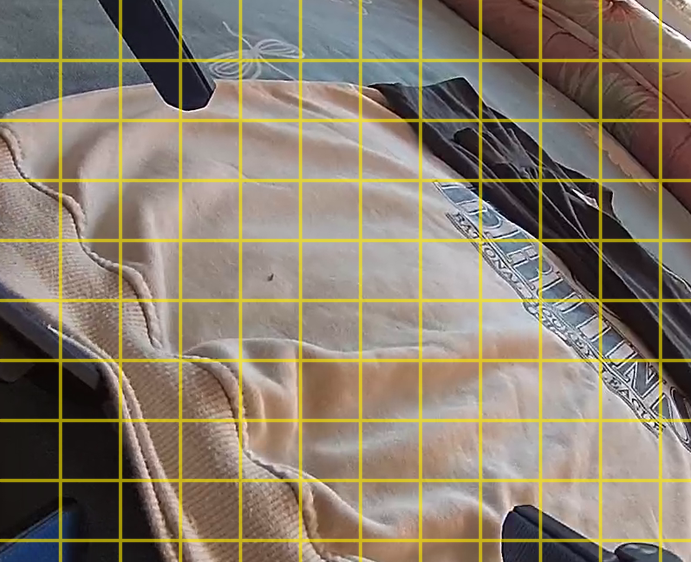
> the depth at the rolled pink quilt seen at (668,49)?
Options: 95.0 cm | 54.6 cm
95.0 cm
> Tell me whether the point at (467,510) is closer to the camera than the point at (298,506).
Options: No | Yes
No
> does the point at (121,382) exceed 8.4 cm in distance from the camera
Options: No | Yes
Yes
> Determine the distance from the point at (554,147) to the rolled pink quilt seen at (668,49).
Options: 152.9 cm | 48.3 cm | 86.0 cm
48.3 cm
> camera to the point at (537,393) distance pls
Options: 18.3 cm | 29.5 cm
29.5 cm
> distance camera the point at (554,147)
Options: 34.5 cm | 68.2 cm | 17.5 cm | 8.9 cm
68.2 cm
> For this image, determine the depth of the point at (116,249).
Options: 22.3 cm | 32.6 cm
22.3 cm
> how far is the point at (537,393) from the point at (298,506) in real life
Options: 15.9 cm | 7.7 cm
15.9 cm
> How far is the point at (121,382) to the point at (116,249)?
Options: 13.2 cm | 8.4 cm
8.4 cm
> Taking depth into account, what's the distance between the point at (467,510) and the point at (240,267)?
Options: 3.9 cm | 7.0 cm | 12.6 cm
12.6 cm
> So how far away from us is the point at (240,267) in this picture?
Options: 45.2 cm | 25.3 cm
25.3 cm
